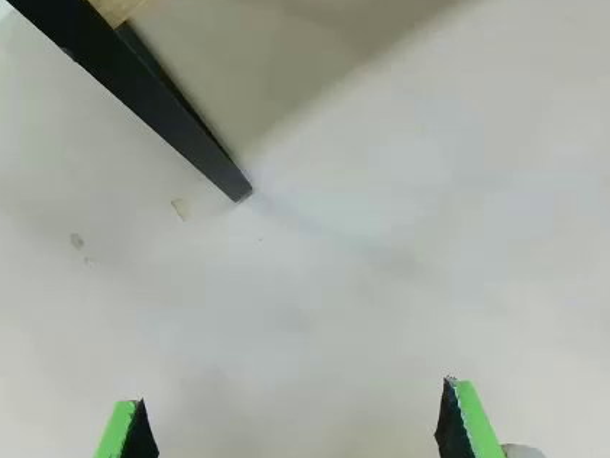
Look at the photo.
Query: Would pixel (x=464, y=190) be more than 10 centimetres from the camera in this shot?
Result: Yes.
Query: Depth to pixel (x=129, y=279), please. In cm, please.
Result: 25.0
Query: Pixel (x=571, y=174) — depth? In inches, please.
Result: 9.4
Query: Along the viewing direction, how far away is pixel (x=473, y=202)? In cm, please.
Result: 24.1
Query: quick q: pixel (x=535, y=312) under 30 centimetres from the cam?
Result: Yes.
